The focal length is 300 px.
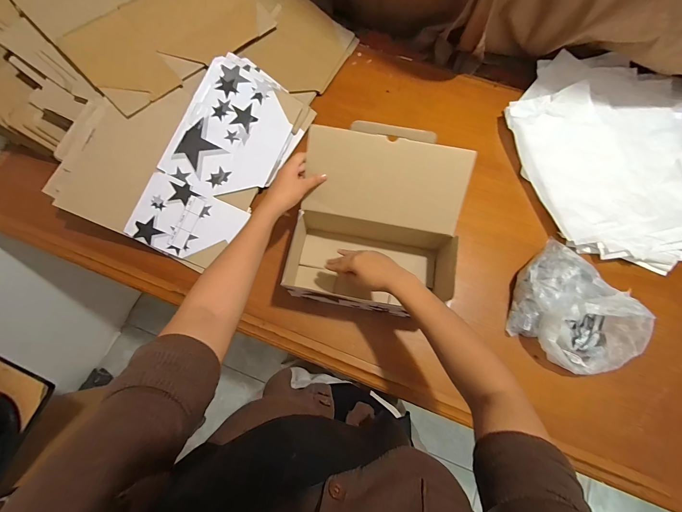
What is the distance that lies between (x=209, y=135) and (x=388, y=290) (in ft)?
1.617

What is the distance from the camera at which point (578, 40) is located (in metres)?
0.657

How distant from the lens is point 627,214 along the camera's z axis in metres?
0.627

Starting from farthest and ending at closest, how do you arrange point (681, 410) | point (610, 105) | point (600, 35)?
point (610, 105) > point (600, 35) > point (681, 410)

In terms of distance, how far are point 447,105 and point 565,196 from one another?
33.9cm

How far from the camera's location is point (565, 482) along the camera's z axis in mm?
244

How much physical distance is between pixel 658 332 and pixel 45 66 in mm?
1321

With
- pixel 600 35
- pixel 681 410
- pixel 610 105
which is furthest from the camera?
pixel 610 105

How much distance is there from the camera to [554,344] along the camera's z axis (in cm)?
52.5

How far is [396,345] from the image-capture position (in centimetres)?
59.2

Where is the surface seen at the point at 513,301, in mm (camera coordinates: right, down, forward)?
(338, 89, 589)

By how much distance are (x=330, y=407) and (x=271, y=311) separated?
300 millimetres

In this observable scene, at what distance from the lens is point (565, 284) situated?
0.533m

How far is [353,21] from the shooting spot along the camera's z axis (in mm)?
983

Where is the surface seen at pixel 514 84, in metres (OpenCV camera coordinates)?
(0.442, -0.438, 0.768)

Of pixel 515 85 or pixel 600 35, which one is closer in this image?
pixel 600 35

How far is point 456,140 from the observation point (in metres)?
0.716

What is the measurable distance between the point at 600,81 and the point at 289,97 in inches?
28.70

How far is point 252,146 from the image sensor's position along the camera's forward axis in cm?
64.9

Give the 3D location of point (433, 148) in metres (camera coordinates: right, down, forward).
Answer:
(0.152, -0.176, 0.493)

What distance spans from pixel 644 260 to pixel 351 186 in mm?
597

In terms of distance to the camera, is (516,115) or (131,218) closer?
(131,218)
